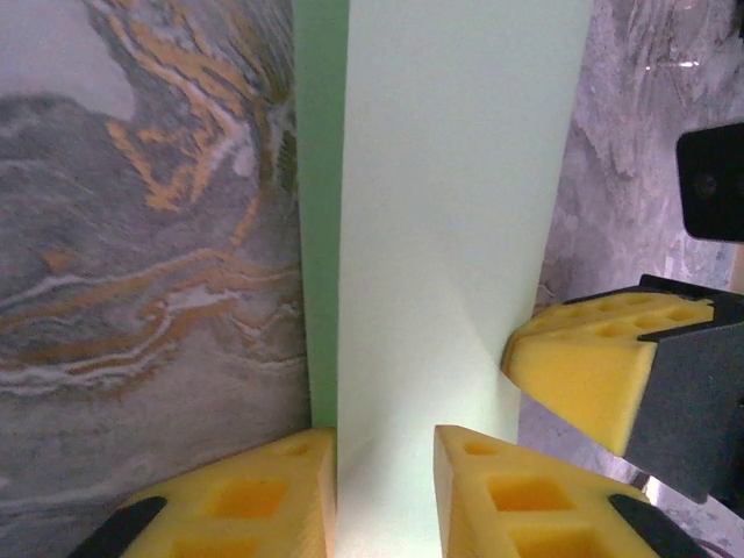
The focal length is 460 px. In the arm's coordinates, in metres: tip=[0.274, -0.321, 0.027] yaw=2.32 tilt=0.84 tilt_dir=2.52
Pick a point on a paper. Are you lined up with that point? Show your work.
Paper: pixel (453, 174)
Spot straight below the gripper: (354, 433)
Error right in the image ≈ 0.032 m
Error up in the image ≈ 0.054 m
Image right, in the arm's axes = (cos(yaw), sin(yaw)) = (cos(2.32), sin(2.32)) = (-0.681, 0.732)
Image up, in the arm's axes = (-sin(yaw), cos(yaw)) = (-0.732, -0.681)
Move = error right · image right + error up · image up = 0.032 · (-0.681, 0.732) + 0.054 · (-0.732, -0.681) = (-0.061, -0.013) m
New position = tip + move = (0.274, -0.321) + (-0.061, -0.013) = (0.213, -0.334) m
Length of the move = √((-0.061)² + (-0.013)²) = 0.062 m
Lined up (within 0.02 m)? 0.062 ≥ 0.02, so no
